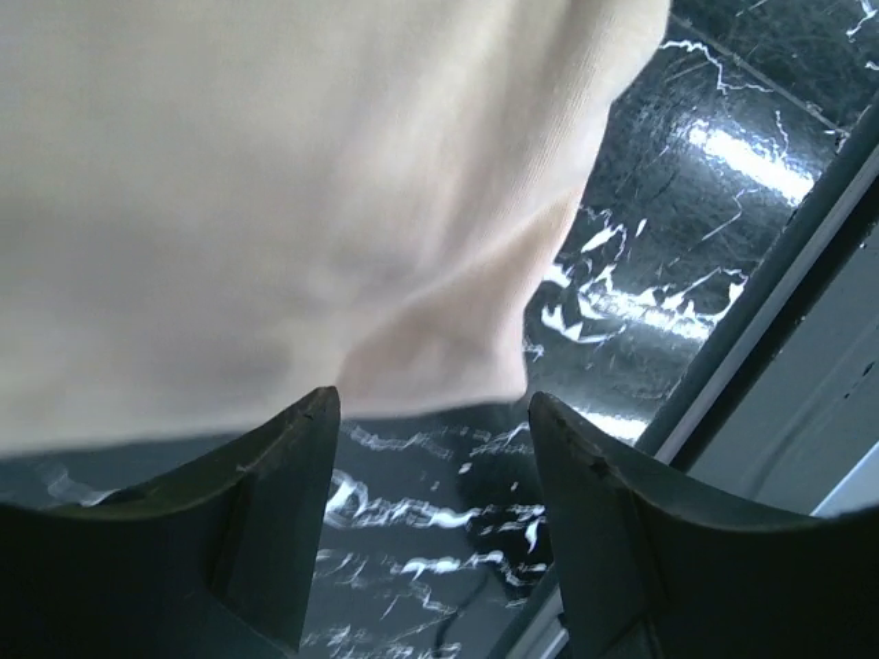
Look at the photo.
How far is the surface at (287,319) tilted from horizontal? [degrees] 22
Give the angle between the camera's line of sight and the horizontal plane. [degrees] 57
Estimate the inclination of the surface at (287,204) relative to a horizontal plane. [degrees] 6
